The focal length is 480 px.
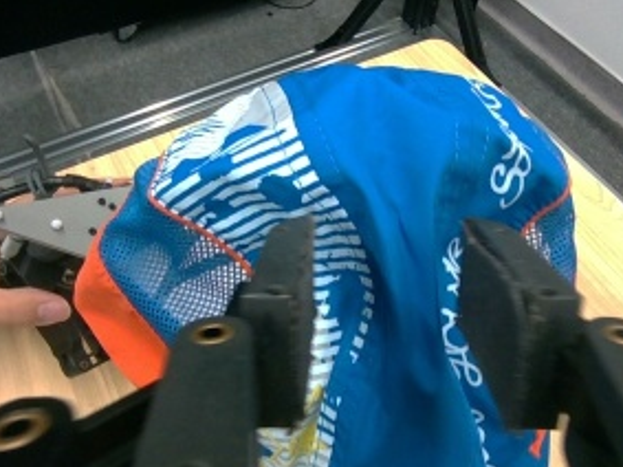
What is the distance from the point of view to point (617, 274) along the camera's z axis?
16.21 inches

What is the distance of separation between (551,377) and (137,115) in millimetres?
1408

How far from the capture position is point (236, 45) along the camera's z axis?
59.28 inches

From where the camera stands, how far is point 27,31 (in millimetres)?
1275

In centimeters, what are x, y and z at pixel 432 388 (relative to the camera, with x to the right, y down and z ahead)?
(3.4, 4.3, 13.1)

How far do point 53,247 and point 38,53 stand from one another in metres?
1.47

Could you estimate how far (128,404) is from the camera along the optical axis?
0.07 metres

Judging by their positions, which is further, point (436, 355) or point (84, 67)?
point (84, 67)

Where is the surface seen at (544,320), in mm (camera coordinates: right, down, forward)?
(36, 13, 71)

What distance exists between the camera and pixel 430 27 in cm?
155.8

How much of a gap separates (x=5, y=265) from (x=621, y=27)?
59.20 inches

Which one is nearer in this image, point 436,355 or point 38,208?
point 436,355

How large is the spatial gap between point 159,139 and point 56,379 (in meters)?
0.24

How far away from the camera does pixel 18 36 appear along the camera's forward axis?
1.27 metres

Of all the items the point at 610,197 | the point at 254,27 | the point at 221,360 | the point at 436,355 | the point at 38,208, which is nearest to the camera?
the point at 221,360

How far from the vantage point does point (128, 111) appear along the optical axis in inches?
53.17

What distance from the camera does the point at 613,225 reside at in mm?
439

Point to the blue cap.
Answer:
(399, 170)
